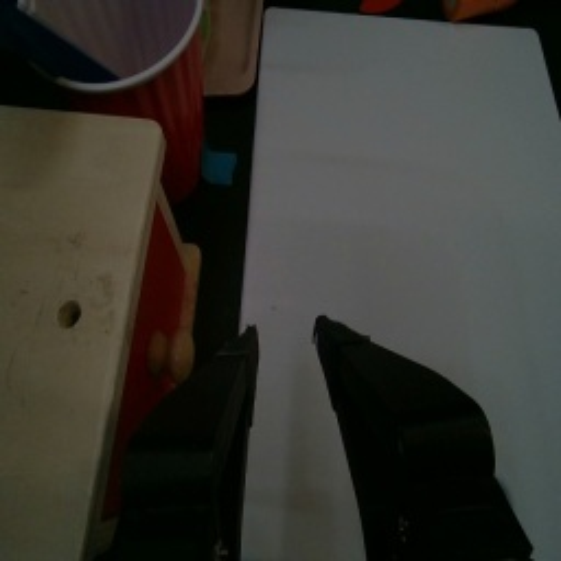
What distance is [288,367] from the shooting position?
224 millimetres

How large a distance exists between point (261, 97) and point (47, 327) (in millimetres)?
221

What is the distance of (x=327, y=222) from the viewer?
0.256 m

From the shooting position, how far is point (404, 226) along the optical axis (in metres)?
0.256

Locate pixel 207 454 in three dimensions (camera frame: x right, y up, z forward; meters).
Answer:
(-0.015, -0.026, 0.070)

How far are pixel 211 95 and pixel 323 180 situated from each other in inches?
4.40

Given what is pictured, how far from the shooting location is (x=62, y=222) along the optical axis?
0.140 meters

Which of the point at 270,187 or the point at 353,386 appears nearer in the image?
the point at 353,386

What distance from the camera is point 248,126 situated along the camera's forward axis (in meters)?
0.283

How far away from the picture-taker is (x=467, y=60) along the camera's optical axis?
308 mm

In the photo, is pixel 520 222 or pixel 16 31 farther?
pixel 520 222

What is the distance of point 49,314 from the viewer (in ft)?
0.423

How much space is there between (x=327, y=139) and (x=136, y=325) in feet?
0.635

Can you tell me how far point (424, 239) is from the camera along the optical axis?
0.254 meters

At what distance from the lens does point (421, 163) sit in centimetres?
27.4

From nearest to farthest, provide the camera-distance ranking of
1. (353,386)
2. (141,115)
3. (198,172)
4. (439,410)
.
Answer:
(439,410) → (353,386) → (141,115) → (198,172)

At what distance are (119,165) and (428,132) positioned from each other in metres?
0.244

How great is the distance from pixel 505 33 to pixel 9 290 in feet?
1.357

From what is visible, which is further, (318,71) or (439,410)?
(318,71)

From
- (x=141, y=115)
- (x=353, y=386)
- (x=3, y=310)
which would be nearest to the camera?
(x=353, y=386)

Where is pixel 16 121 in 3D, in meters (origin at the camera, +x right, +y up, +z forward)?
(-0.121, 0.057, 0.154)

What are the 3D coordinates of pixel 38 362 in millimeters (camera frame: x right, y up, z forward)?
(-90, -21, 124)

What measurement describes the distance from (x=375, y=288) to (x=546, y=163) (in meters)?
0.175
